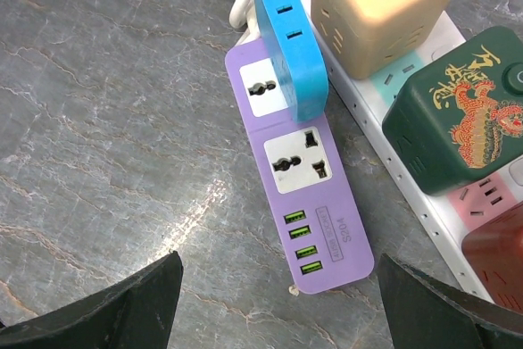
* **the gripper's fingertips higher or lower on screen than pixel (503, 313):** higher
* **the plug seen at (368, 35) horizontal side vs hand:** right
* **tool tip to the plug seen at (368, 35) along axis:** 4 inches
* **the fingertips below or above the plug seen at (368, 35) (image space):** below
